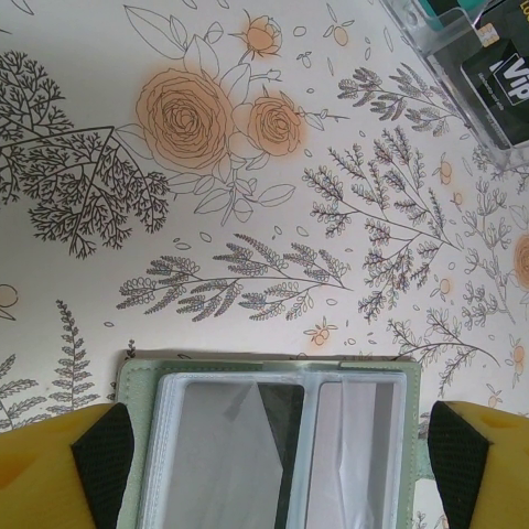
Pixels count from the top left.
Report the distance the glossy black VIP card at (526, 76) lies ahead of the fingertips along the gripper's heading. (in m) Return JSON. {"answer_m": 0.192}
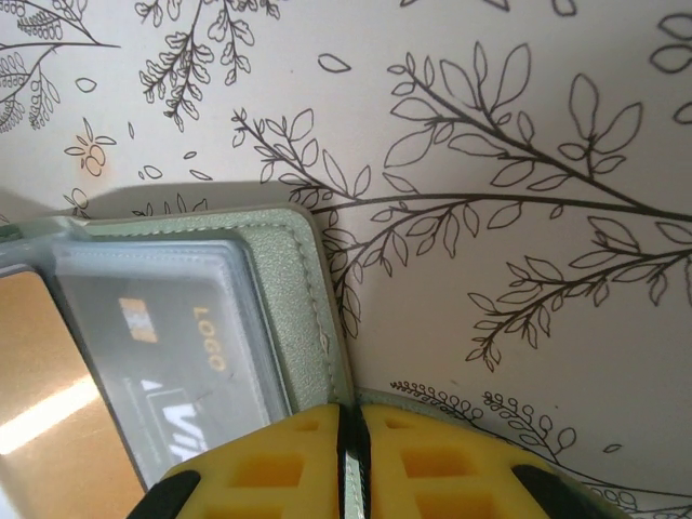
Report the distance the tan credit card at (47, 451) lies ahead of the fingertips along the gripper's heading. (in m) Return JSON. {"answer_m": 0.014}
